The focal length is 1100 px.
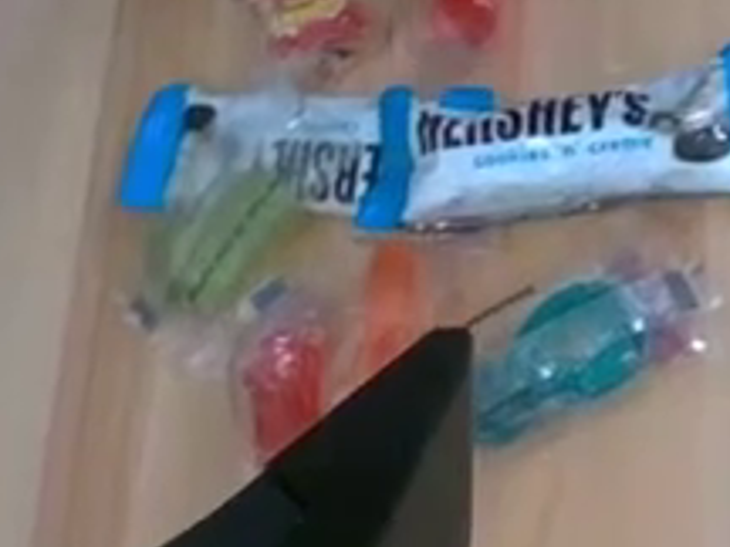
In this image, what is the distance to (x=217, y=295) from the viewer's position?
26.3 centimetres

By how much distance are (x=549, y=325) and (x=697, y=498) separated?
44 mm

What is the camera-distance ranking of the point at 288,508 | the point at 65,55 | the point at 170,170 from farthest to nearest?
the point at 65,55 → the point at 170,170 → the point at 288,508

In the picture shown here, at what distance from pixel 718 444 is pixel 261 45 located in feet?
0.498

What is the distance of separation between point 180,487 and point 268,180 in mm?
73

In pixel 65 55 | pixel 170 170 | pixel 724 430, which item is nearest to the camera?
pixel 724 430

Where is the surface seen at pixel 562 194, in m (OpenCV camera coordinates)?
(0.041, -0.016, 0.224)

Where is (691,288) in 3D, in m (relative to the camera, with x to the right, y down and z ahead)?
(0.065, 0.003, 0.212)

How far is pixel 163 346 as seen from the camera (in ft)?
0.906

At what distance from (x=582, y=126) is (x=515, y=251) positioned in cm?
3.3

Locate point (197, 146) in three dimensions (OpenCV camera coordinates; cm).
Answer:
(-3.9, -3.1, 27.5)

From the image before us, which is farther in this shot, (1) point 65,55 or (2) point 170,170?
(1) point 65,55

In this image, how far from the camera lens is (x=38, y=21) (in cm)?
33.2

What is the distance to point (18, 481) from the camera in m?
0.287

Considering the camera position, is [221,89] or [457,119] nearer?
[457,119]

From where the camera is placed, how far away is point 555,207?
0.228 m

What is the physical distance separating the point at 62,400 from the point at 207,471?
4.8cm

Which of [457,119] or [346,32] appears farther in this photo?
[346,32]

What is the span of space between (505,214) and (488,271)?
14 mm

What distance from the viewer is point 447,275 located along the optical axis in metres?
0.238

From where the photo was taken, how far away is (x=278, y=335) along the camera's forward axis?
0.814 feet

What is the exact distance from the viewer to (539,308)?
0.225 metres

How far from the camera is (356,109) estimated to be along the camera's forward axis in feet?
0.845
